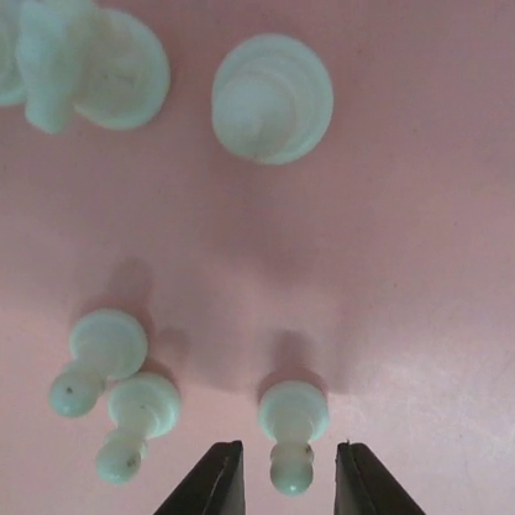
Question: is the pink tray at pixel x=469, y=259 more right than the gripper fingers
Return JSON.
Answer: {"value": true}

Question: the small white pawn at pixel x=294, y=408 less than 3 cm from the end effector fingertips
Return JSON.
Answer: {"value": true}

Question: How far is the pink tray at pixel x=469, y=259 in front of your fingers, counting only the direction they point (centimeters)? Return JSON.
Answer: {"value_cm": 1.7}

